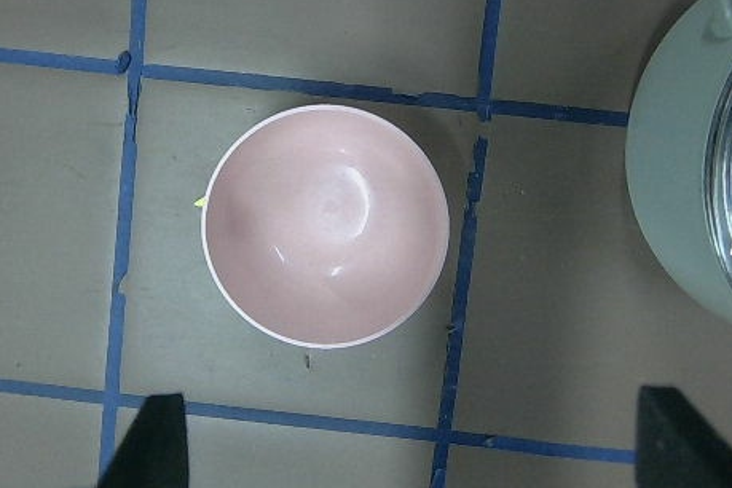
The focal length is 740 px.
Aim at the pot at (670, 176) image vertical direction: Up
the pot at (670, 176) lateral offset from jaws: Right 16.9 centimeters
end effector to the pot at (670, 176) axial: 25.8 centimeters
